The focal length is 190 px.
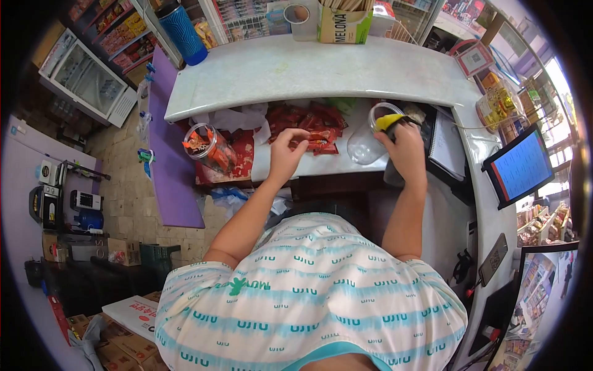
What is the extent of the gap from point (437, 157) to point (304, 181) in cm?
62.5

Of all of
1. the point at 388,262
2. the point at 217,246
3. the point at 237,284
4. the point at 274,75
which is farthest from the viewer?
the point at 274,75

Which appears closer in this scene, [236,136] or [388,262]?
[388,262]

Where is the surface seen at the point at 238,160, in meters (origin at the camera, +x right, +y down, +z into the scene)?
(-0.181, -0.094, 0.595)

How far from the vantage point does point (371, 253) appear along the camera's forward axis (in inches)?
9.89

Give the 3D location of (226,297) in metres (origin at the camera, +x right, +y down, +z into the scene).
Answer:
(-0.076, 0.120, 0.178)

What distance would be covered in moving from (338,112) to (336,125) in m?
0.05

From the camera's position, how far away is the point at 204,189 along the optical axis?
0.64 metres

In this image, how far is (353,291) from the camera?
0.19m

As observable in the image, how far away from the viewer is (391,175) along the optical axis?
338 millimetres

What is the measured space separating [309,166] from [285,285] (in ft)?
1.35

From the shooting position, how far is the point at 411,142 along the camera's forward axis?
0.26 meters

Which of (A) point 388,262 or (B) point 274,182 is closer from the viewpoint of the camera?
(A) point 388,262

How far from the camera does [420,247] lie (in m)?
0.33

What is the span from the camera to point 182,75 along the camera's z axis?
436 mm

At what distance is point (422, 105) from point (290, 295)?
0.61 m

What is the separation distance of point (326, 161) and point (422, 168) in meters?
0.33

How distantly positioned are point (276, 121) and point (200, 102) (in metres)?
0.26

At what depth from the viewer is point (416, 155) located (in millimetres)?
257

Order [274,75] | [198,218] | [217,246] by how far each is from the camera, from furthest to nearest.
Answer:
[198,218] > [274,75] > [217,246]

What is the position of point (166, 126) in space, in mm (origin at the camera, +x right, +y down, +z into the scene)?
(-405, -199, 478)

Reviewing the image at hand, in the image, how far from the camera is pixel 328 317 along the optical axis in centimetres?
14.8
